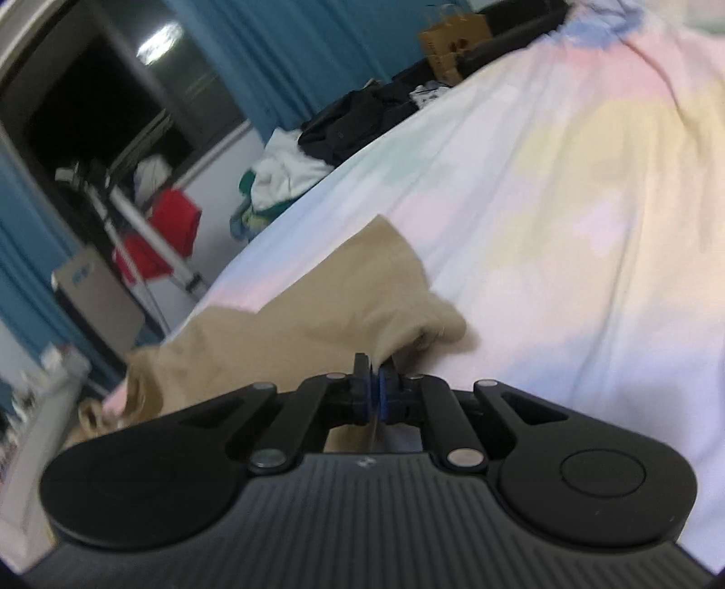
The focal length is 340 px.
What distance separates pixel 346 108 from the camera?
101.2cm

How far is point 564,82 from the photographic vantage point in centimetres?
30.8

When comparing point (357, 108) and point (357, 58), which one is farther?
point (357, 58)

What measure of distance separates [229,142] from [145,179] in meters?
0.657

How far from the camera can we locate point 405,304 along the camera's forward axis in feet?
0.562

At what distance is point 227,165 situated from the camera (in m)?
1.437

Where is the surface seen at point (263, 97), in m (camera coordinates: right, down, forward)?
(-0.458, -0.827, 1.264)

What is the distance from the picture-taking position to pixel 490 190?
0.794 feet

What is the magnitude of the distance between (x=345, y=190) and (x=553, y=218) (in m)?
0.256

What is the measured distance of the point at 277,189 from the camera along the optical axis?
1.030 metres

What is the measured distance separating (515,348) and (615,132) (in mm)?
214

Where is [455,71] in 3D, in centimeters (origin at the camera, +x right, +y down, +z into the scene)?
(36.9, -91.2, 119.6)

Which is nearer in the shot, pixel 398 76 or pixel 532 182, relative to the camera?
pixel 532 182

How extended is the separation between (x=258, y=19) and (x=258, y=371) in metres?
1.562

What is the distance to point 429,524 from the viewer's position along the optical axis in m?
0.044

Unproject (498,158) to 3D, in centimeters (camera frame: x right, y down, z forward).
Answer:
(11.4, -11.2, 26.7)

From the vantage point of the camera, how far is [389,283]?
195 millimetres

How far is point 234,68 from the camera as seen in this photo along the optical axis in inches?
45.06

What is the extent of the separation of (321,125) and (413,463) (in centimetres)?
115.1

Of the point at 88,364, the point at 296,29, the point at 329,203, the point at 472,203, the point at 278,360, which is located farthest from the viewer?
the point at 88,364

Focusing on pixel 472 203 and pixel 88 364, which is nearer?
pixel 472 203

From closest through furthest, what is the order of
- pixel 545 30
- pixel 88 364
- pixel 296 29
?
pixel 545 30 < pixel 296 29 < pixel 88 364

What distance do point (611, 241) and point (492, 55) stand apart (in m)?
0.874
